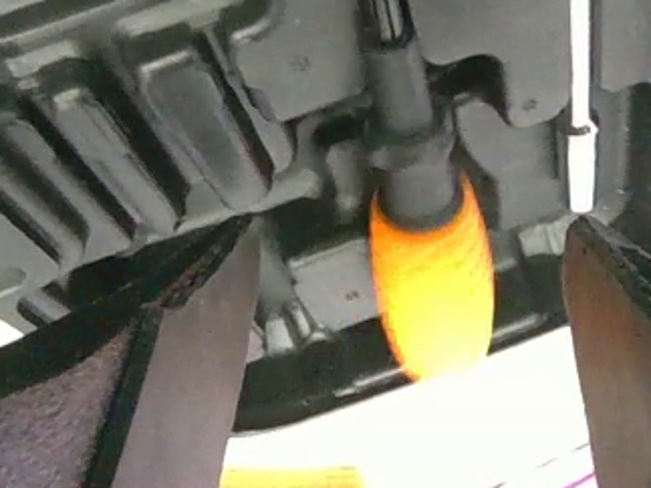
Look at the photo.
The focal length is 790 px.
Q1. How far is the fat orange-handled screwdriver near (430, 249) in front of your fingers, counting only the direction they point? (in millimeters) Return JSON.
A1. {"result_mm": 9}

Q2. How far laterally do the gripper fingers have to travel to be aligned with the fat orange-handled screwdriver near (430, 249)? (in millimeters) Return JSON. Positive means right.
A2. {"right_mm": 5}

